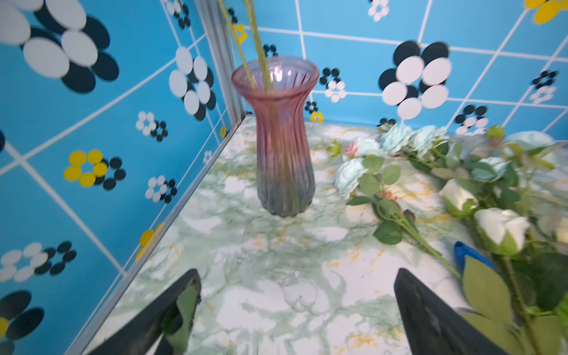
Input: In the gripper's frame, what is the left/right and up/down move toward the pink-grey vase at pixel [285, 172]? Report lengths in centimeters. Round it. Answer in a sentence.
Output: The sideways and vertical offset from the gripper's axis to the pink-grey vase at pixel [285, 172] is 1 cm to the left and 5 cm down.
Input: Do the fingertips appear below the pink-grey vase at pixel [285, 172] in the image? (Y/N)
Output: Y.
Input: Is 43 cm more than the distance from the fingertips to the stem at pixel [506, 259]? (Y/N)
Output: Y
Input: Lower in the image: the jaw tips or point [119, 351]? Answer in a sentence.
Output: Point [119, 351] is lower in the image.
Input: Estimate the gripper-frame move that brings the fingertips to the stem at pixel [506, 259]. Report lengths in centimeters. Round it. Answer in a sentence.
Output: In the gripper's frame, the offset from the fingertips to the stem at pixel [506, 259] is 28 cm to the right, 14 cm down and 12 cm forward.
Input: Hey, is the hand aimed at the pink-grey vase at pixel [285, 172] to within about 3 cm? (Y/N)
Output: N
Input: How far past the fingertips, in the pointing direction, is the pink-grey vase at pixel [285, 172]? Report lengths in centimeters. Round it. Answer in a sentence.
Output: The along-axis distance from the fingertips to the pink-grey vase at pixel [285, 172] works out to 19 cm.
